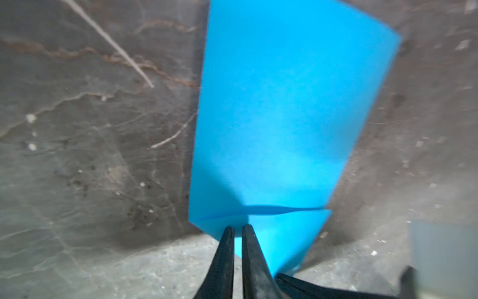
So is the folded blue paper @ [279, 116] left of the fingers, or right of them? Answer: right
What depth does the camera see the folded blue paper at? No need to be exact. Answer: 9 centimetres
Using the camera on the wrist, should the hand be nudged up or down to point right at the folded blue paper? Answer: up
